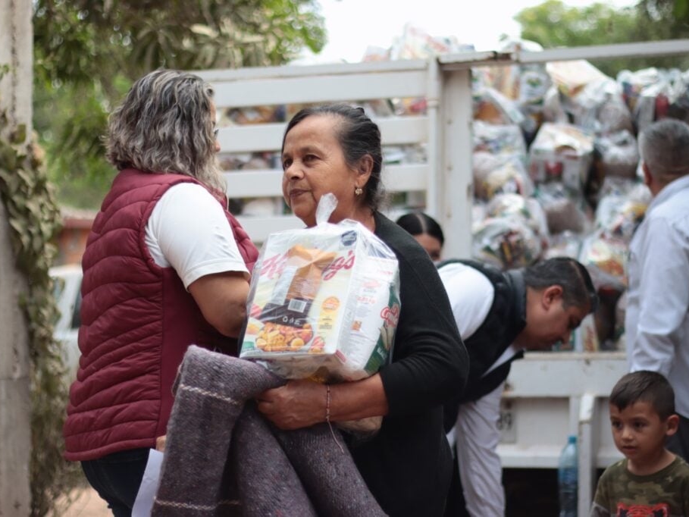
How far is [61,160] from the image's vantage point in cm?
954

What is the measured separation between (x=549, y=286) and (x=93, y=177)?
278 inches

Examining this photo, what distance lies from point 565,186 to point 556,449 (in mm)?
2056

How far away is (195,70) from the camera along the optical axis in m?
7.66

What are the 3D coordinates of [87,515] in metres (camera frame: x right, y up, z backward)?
(-1.74, -1.74, -7.30)

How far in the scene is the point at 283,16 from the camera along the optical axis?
8.85 metres

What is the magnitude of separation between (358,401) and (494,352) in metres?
1.49

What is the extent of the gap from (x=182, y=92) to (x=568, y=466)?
288 cm

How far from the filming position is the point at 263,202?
18.5 ft

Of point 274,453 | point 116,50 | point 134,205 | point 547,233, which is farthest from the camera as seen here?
point 116,50

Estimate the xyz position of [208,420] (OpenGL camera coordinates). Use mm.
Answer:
(-260, -311, -2067)

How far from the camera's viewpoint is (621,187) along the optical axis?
6.44 m

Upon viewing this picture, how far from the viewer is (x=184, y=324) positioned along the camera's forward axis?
8.30 ft

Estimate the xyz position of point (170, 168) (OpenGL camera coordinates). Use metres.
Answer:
(-0.43, 0.22, -2.68)

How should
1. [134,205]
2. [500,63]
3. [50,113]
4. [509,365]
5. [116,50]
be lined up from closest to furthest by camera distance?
[134,205]
[509,365]
[500,63]
[116,50]
[50,113]

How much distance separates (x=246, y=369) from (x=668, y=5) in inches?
252

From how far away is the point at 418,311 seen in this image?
2287mm

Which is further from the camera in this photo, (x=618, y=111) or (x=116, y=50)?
(x=116, y=50)

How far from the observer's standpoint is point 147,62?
26.3 feet

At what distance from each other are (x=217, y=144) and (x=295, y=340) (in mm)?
932

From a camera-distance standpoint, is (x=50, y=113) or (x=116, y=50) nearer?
(x=116, y=50)

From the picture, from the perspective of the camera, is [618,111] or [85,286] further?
[618,111]

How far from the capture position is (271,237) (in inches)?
85.9
